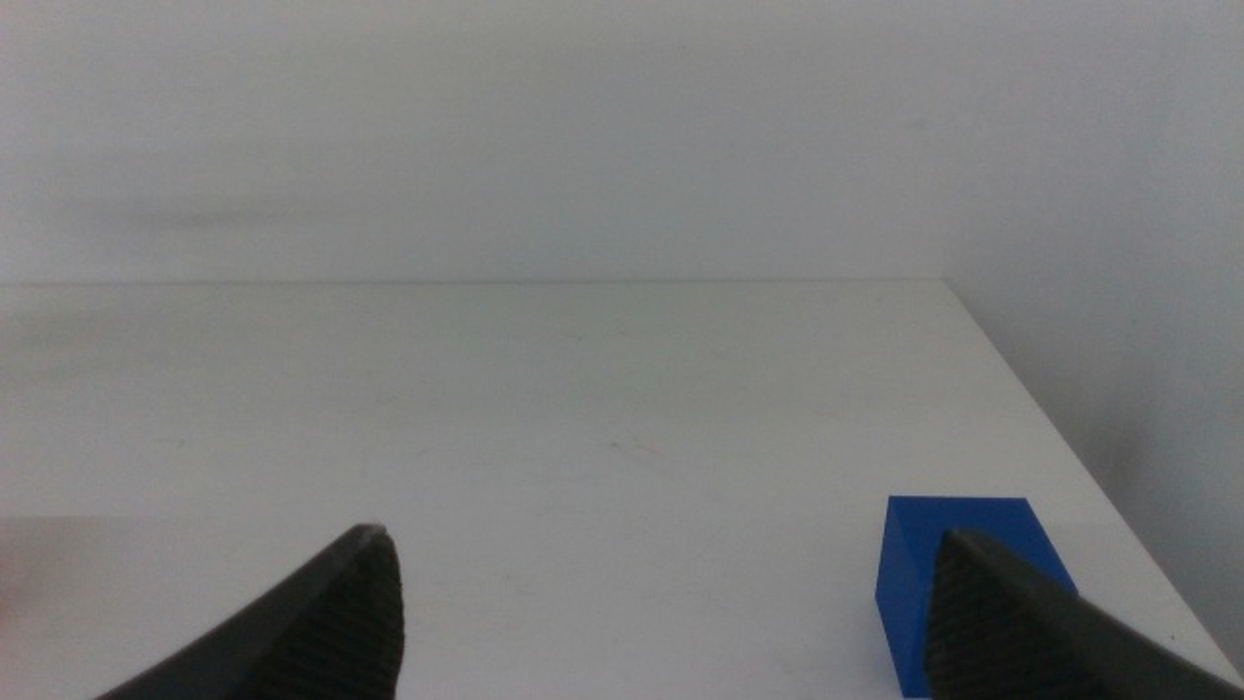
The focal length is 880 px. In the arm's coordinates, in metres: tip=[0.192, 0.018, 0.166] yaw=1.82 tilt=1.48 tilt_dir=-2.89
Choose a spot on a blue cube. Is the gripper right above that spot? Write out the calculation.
Blue cube: pixel (922, 516)
Spot straight below the gripper: below the picture
Error right in the picture ≈ 0.101 m
Error up in the picture ≈ 0.166 m
Picture right, in the arm's axes = (cos(yaw), sin(yaw)) = (cos(1.82), sin(1.82)) = (-0.247, 0.969)
Picture up, in the arm's axes = (-sin(yaw), cos(yaw)) = (-0.969, -0.247)
Move = error right * picture right + error up * picture up = 0.101 * (-0.247, 0.969) + 0.166 * (-0.969, -0.247) = (-0.186, 0.057) m
New position = tip + move = (0.192, 0.018) + (-0.186, 0.057) = (0.006, 0.075) m
Length of the move = sqrt((-0.186)^2 + 0.057^2) = 0.195 m
Lined up (within 0.02 m)? 0.195 >= 0.02, so no
